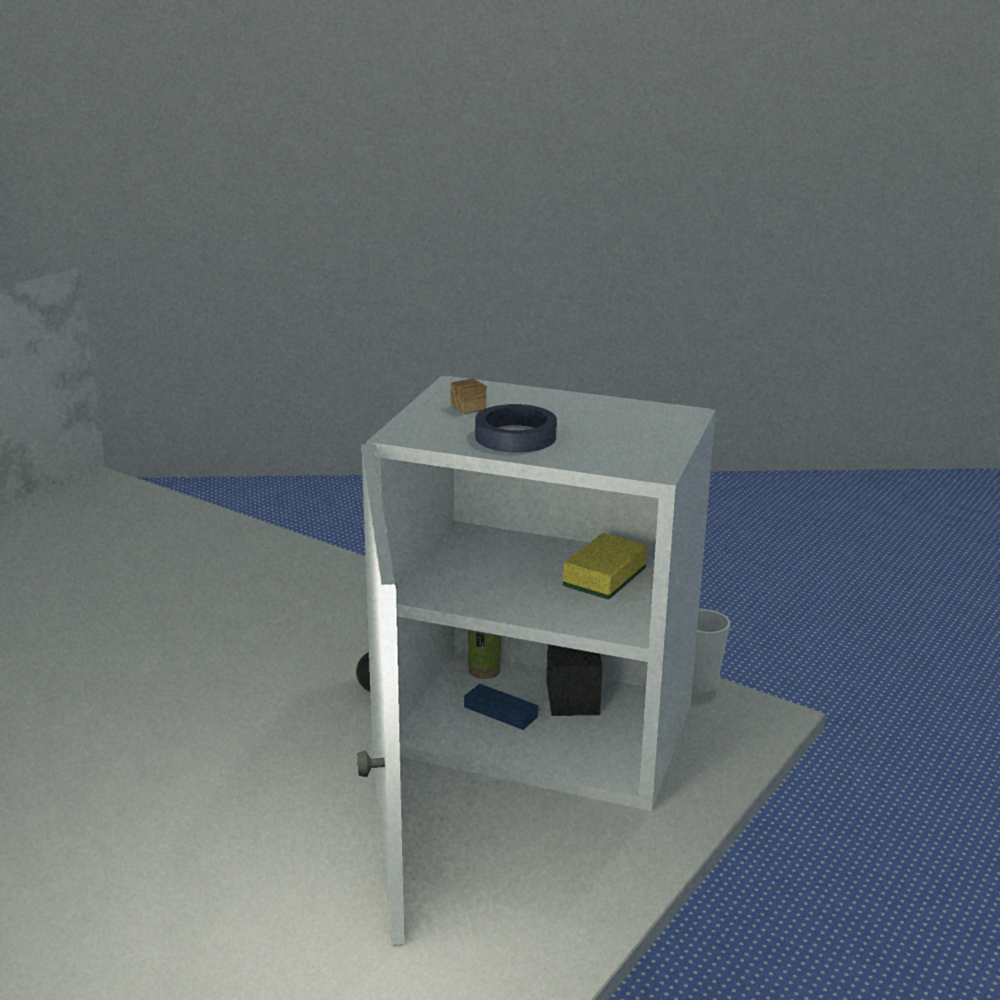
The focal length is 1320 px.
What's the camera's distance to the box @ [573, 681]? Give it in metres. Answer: 1.81m
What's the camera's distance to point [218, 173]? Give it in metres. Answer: 3.88m
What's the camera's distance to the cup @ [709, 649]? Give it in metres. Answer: 1.89m
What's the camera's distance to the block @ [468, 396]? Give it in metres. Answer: 1.67m
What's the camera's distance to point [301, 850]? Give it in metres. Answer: 1.60m
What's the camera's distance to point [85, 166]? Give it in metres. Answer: 3.85m
